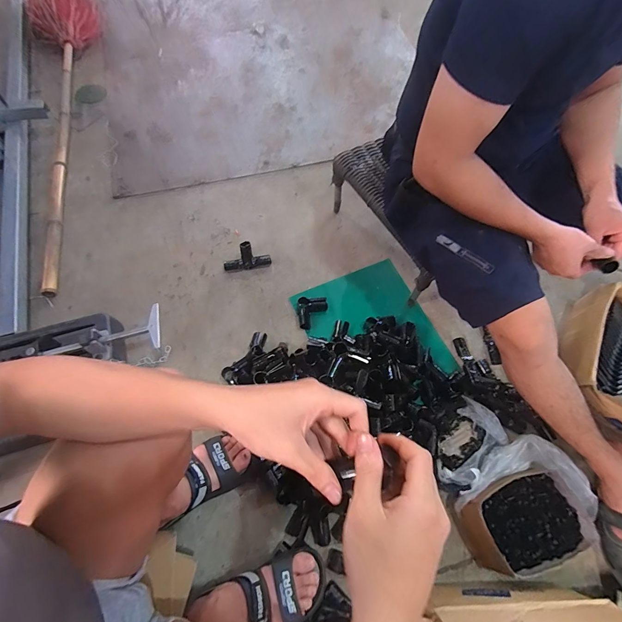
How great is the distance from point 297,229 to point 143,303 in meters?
0.476

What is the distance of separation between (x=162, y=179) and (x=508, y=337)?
103.0cm

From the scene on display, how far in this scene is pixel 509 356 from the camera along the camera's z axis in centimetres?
61.2

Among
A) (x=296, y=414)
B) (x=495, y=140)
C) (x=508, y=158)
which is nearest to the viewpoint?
(x=296, y=414)

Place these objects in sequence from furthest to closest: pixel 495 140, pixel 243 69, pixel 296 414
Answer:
pixel 243 69 > pixel 495 140 > pixel 296 414

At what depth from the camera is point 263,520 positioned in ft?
2.332

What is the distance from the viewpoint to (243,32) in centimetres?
143.8

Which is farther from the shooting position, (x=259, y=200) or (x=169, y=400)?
(x=259, y=200)

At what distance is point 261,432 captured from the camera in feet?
0.996

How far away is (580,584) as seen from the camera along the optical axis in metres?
0.709

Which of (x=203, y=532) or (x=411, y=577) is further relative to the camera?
(x=203, y=532)

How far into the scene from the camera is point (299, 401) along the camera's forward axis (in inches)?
12.32

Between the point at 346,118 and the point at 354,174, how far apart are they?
0.488m

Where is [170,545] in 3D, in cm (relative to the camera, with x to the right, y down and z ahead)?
(-24.7, 41.1, 60.3)

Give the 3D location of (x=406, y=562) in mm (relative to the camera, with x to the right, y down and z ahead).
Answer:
(69, 182, 248)

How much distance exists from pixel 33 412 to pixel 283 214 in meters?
0.847

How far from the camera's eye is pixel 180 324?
885mm

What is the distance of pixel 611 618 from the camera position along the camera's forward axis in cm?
53.0

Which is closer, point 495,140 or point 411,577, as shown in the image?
point 411,577

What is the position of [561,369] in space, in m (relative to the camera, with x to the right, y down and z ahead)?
(0.440, 0.103, 0.601)

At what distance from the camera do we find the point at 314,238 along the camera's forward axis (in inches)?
39.91

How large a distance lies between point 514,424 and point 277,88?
4.458ft

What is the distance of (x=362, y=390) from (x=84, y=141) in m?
1.178
